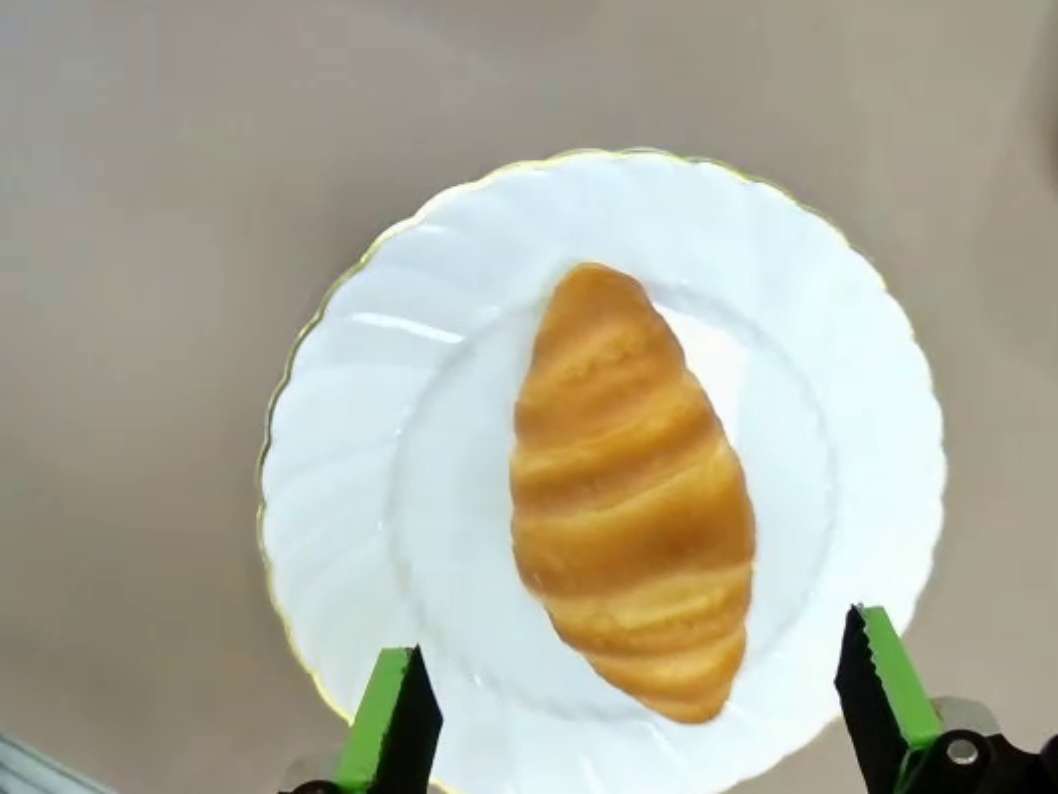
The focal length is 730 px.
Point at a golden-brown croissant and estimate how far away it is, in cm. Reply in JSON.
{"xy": [634, 524], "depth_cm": 18.8}
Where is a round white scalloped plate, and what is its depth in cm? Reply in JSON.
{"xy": [383, 524], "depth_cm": 21.7}
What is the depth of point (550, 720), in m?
0.240
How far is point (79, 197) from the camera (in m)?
0.188
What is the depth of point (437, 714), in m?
0.132
